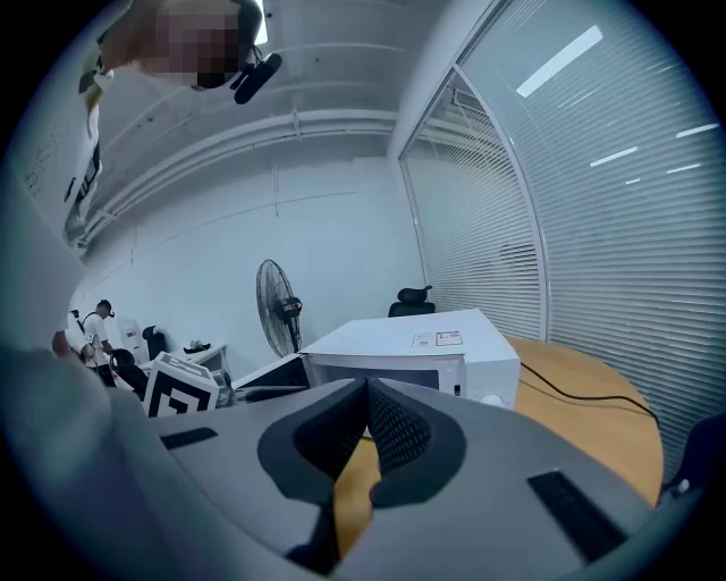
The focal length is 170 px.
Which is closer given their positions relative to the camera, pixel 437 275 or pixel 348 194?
pixel 437 275

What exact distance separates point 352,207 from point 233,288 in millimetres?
1684

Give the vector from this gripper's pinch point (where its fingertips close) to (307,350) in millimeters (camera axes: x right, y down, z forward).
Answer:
(-139, 97, 297)

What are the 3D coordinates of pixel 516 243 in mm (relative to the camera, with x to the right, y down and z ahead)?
(778, -242, 702)

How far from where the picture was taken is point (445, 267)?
4.586ft

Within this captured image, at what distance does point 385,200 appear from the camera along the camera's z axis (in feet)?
6.335

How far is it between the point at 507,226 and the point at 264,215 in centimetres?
224.5

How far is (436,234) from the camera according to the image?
1439 mm

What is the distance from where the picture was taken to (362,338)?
1.394ft

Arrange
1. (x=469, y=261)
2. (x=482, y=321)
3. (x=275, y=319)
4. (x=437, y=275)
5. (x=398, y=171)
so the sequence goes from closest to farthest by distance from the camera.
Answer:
1. (x=482, y=321)
2. (x=469, y=261)
3. (x=275, y=319)
4. (x=437, y=275)
5. (x=398, y=171)

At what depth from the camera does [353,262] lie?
1.886 m

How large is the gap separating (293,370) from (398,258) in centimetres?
176.2

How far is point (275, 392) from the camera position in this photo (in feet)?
0.679

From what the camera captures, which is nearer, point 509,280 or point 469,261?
point 509,280

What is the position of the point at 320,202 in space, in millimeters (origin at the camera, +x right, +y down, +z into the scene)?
(-532, -1018, 1831)

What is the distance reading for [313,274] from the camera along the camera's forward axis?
182.7 cm

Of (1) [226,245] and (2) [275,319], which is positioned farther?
(1) [226,245]

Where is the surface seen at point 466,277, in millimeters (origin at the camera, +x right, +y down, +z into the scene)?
(735, -93, 1149)

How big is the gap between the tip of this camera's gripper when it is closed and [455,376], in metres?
0.239

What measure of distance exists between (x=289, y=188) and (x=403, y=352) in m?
2.207

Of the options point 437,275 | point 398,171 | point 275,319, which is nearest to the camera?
point 275,319

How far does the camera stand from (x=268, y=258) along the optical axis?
5.747ft

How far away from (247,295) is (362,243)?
4.722 ft

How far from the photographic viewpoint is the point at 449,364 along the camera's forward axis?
10.20 inches

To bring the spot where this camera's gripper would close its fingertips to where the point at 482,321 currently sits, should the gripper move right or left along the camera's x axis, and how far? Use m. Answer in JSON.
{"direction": "right", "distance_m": 0.285}

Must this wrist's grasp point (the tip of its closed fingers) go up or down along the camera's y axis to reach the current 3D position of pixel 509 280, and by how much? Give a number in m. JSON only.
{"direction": "up", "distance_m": 0.105}

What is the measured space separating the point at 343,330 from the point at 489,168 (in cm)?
114.8
